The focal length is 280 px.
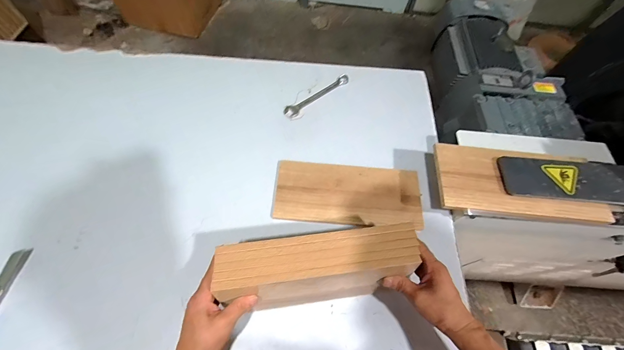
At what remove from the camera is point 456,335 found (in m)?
0.380

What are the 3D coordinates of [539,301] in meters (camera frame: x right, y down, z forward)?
(1.082, 0.603, 1.327)

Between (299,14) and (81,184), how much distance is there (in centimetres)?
232.7

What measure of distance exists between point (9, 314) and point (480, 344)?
733 millimetres

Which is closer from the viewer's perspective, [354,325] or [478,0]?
[354,325]

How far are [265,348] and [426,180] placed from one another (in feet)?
1.504

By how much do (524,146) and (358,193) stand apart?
1.193 feet

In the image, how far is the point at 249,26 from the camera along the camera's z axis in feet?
7.956

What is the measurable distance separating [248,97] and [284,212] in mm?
329

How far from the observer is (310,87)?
72.9cm

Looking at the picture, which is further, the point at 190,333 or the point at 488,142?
the point at 488,142

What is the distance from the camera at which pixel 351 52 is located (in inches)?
96.72

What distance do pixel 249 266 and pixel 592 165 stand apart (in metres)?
0.656

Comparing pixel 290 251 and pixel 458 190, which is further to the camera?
pixel 458 190

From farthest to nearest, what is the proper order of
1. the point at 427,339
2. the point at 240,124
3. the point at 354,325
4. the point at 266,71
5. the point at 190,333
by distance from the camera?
the point at 266,71
the point at 240,124
the point at 427,339
the point at 354,325
the point at 190,333

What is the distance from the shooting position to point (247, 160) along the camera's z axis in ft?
2.097

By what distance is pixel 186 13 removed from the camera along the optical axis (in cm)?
209.8

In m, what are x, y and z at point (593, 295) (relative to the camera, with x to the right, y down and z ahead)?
(1.434, 0.614, 1.422)

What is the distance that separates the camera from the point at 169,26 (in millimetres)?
2143

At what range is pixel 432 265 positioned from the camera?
1.370 feet

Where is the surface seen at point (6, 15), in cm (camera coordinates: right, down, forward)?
(-191.0, -99.9, 174.4)

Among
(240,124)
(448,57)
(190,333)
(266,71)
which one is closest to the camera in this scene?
(190,333)

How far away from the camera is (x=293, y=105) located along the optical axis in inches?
27.37
